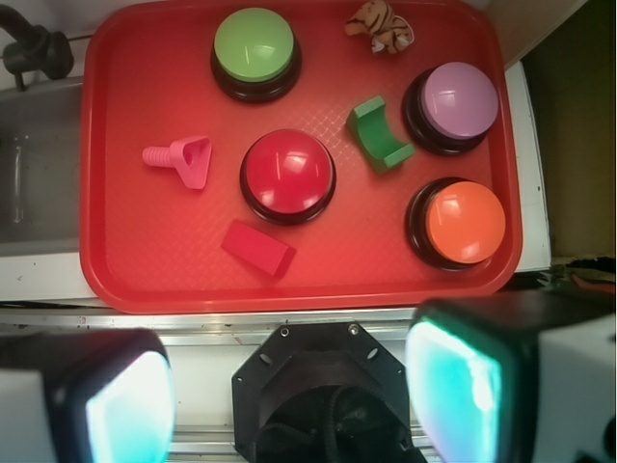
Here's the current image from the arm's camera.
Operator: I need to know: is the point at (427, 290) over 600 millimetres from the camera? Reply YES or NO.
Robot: NO
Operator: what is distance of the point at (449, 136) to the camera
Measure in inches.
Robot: 11.2
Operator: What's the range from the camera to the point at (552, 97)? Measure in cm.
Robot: 31.1
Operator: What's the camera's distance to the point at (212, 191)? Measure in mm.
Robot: 296
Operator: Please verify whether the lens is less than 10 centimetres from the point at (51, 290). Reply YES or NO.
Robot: NO
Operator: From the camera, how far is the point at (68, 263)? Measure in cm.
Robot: 29.3
